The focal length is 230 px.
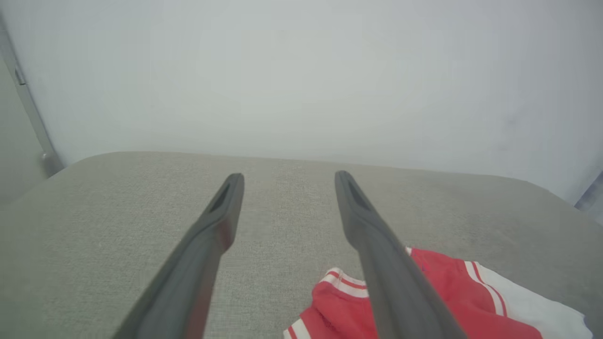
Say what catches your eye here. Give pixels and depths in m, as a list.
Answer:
- garment (447,287): 0.258 m

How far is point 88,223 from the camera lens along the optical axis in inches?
11.63

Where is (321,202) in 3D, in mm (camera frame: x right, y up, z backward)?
(34, -68, -380)

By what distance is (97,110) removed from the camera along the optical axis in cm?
61.7

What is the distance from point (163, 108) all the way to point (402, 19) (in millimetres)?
658

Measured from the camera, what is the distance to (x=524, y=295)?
26.6 centimetres

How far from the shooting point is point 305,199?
383 mm

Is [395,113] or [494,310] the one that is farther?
[395,113]

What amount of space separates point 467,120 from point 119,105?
3.268 feet

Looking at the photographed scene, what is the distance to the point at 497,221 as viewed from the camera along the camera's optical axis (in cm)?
38.6

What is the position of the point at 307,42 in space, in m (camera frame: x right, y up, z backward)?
(0.018, 0.293, -0.569)

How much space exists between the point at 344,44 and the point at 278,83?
0.632 feet

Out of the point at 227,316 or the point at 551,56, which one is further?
the point at 551,56

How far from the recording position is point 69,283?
224 millimetres

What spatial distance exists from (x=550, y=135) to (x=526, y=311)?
788 mm

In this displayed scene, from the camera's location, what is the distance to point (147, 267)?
0.251 m

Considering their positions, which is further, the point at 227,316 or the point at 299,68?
the point at 299,68

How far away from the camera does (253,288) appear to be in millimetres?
243
